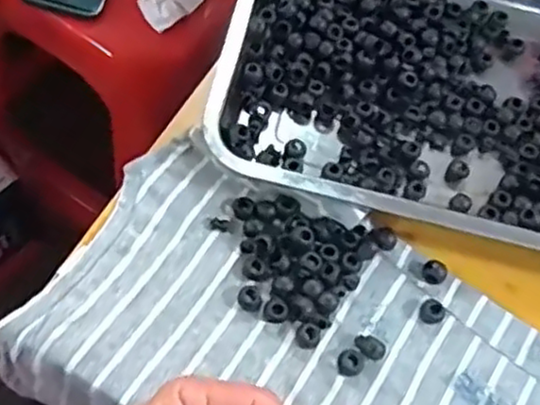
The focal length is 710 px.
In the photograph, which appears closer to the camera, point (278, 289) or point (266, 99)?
point (278, 289)

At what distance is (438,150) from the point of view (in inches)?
20.97

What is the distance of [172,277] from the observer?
1.505 ft

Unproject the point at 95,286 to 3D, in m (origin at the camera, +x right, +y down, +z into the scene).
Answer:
(-0.111, 0.053, 0.448)

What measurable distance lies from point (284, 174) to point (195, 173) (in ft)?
0.214

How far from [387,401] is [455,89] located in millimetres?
241

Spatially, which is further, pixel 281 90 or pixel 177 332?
pixel 281 90

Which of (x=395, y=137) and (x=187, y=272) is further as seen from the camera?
(x=395, y=137)

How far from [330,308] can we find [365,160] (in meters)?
0.113

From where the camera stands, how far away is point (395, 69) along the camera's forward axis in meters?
0.531

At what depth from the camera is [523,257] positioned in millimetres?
503

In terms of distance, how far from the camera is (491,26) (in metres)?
0.581

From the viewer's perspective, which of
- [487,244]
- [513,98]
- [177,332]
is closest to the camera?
[177,332]

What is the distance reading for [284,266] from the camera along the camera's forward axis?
18.32 inches

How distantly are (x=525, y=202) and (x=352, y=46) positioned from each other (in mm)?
164

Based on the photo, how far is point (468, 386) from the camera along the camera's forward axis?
45.9 cm

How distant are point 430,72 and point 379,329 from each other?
19.8cm

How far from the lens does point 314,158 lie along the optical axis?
0.505 metres

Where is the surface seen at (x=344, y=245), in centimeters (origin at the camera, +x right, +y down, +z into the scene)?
(4.8, 2.8, 47.3)

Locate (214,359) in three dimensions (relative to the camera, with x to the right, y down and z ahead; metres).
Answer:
(-0.035, 0.096, 0.443)

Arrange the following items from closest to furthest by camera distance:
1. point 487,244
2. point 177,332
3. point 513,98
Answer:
1. point 177,332
2. point 487,244
3. point 513,98

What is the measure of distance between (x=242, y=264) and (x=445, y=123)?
18.9 cm

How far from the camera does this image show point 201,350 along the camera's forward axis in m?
0.444
